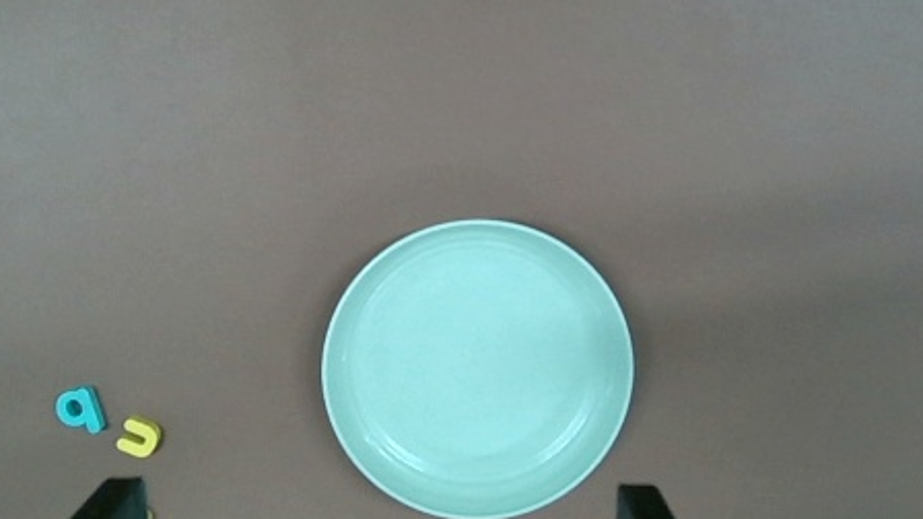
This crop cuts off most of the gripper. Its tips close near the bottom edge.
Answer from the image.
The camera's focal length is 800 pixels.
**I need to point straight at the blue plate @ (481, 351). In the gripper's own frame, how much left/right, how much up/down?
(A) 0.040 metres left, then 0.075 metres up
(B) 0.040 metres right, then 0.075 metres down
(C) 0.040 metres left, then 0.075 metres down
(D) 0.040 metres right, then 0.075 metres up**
B

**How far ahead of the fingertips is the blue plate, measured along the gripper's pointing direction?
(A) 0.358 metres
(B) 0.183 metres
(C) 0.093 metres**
A

